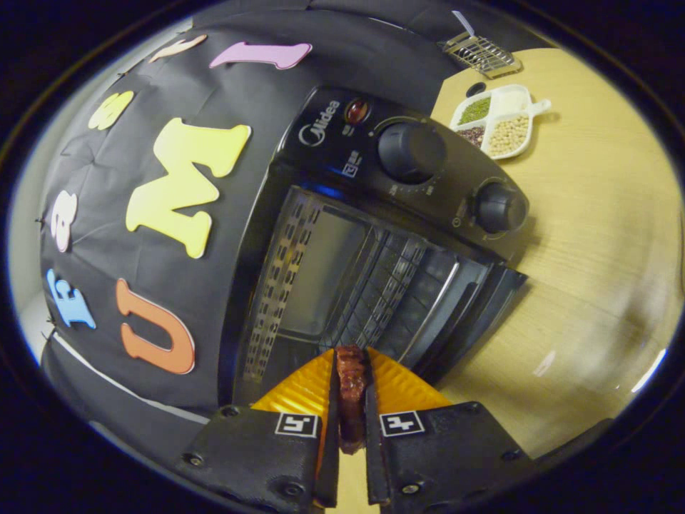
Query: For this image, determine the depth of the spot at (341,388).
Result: 9.1 centimeters
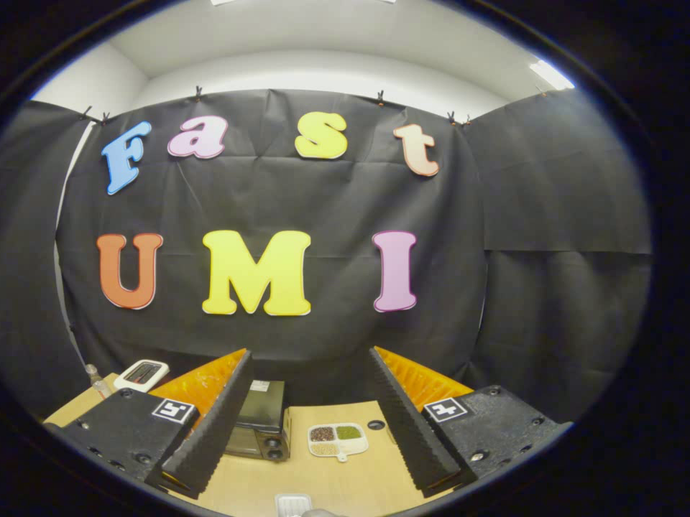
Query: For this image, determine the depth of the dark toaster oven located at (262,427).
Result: 30.7 centimeters
